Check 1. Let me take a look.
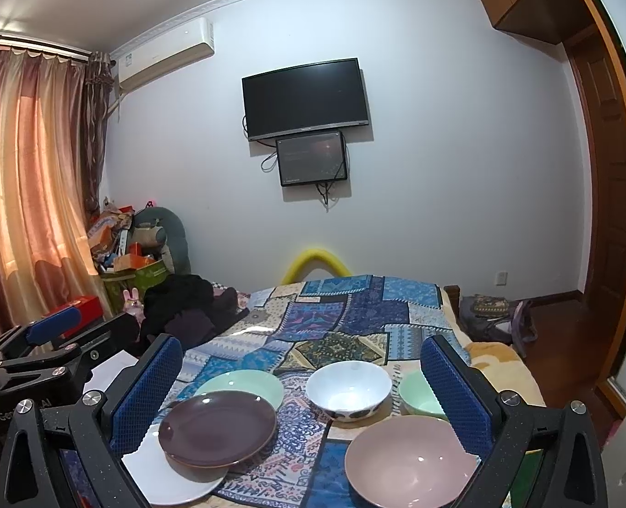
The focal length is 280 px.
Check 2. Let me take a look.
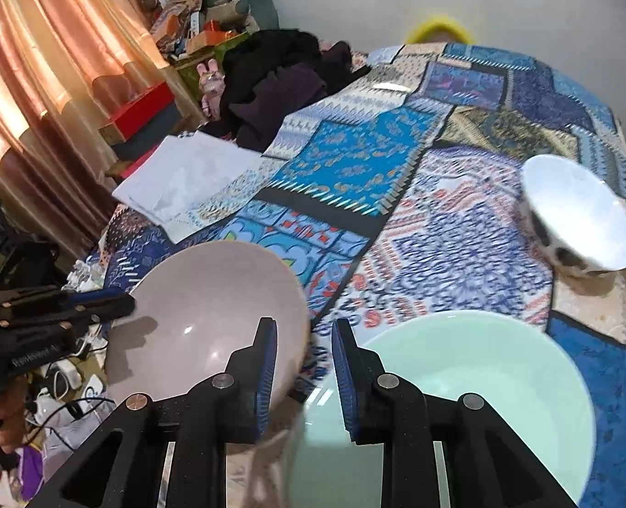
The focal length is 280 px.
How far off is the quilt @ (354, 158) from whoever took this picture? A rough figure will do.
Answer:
343 mm
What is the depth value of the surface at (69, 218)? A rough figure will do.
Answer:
1150 mm
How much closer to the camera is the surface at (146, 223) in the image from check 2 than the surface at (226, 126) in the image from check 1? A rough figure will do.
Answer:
1090 mm
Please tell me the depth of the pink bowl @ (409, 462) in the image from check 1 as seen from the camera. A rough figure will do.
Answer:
279 mm
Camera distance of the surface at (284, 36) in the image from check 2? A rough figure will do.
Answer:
593 mm
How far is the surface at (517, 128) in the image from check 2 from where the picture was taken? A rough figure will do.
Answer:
312 mm
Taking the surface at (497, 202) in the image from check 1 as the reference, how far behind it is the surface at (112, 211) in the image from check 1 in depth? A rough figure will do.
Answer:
284 mm
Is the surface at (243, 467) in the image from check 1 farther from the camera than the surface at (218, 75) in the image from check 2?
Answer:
No
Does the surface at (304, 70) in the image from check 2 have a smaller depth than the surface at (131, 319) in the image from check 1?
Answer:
No
